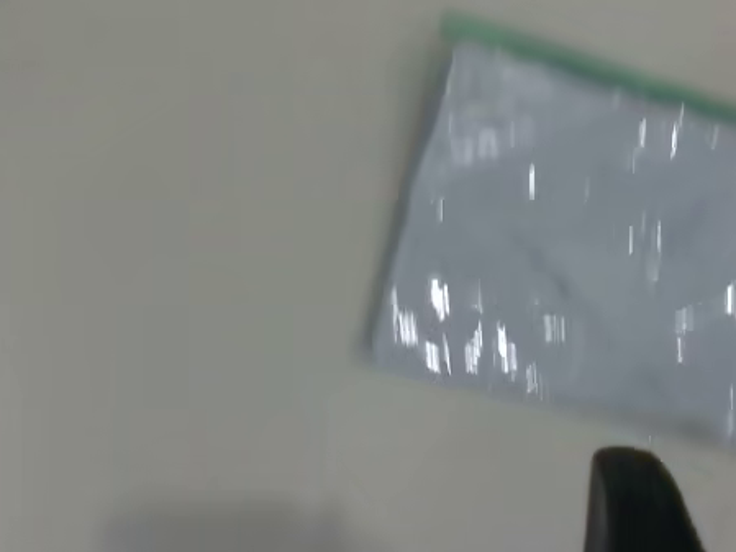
Prompt: Please tell me the depth of the spot at pixel [417, 385] as seen from the camera. Tell me briefly.
Response: Roughly 0.616 m.

Prompt: Tell me which of the spot at pixel [708, 9] and the spot at pixel [517, 528] sits nearer to the lens. Tell me briefly.
Response: Going with the spot at pixel [517, 528].

Prompt: Estimate the camera's range to the spot at pixel [477, 395]. Tell me briefly.
Response: The camera is 0.617 m from the spot at pixel [477, 395].

Prompt: For this image, determine the depth of the spot at pixel [492, 408]. Tell me briefly.
Response: Its depth is about 0.616 m.

Prompt: depth of the spot at pixel [540, 220]
Tell me briefly.
Response: Around 0.638 m.

Prompt: I want to know how far the spot at pixel [259, 135] is from the camera. Tell me briefly.
Response: Close to 0.646 m.

